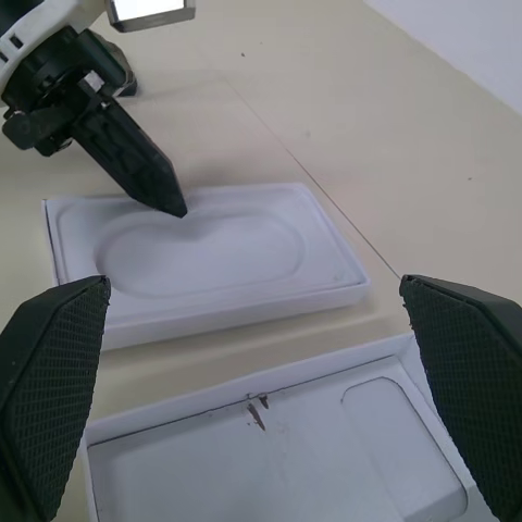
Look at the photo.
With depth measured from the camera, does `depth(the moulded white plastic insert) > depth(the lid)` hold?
yes

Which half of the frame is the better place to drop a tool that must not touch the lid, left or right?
right

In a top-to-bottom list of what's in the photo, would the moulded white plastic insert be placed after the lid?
no

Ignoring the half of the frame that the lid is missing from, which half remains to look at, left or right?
left

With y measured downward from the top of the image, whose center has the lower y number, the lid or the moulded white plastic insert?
the moulded white plastic insert

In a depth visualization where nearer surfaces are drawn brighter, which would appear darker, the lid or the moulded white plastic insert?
the moulded white plastic insert

